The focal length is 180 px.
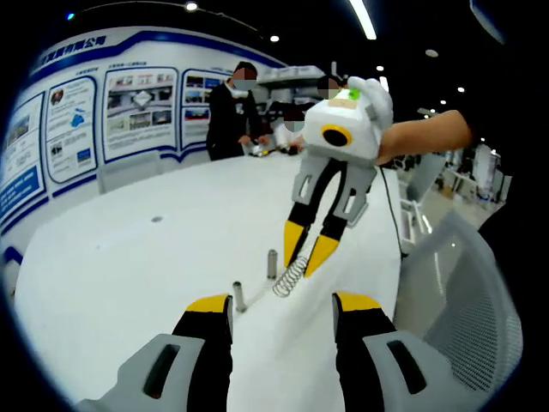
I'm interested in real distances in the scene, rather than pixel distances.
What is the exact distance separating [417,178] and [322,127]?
138.3cm

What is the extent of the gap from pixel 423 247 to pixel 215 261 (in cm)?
42.6

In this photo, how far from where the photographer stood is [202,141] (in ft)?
7.245

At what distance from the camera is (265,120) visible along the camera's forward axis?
106.91 inches

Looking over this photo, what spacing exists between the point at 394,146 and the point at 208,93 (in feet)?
8.470

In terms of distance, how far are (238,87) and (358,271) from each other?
5.043 ft

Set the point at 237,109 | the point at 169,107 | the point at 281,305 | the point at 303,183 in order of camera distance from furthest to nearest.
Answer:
the point at 169,107
the point at 237,109
the point at 281,305
the point at 303,183

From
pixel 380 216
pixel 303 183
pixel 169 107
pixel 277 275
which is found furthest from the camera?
pixel 169 107

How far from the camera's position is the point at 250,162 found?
1.174 meters

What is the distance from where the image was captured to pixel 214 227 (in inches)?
16.98

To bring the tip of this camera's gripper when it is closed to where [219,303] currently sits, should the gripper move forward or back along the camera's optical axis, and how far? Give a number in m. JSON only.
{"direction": "back", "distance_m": 0.028}

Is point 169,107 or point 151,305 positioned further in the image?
point 169,107

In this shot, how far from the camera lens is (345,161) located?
6.99 inches

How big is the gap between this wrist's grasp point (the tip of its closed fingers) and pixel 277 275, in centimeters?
19.5

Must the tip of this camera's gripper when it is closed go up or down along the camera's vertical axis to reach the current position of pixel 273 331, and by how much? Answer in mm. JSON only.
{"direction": "down", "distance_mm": 103}

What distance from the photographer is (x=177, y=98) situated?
1.656 meters

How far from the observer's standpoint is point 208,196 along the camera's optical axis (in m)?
0.617

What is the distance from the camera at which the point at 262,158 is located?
131.7 centimetres

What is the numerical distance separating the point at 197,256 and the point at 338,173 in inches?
33.21

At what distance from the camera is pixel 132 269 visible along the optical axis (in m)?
0.261

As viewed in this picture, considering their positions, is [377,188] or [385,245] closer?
[385,245]

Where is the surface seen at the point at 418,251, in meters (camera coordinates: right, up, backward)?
(0.298, -0.089, -0.300)

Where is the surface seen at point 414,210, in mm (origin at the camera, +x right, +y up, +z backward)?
(636, -2, -682)

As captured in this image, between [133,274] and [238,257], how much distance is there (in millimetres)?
222

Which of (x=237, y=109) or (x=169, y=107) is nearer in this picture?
(x=237, y=109)

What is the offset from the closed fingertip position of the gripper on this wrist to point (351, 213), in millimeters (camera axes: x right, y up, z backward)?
(66, 56, -50)

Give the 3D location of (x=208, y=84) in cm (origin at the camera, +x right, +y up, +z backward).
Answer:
(-95.0, 170.0, -190.1)
